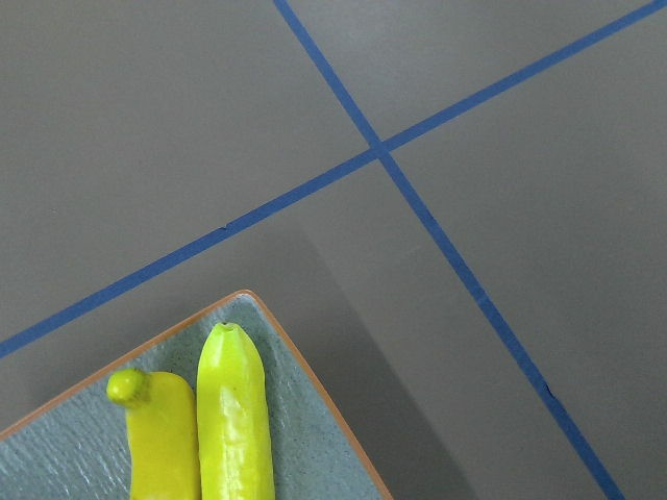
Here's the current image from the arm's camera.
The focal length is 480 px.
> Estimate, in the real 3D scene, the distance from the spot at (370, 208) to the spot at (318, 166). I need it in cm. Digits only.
5
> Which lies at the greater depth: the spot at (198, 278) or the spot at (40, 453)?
spot at (198, 278)
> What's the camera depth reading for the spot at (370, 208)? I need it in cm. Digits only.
37
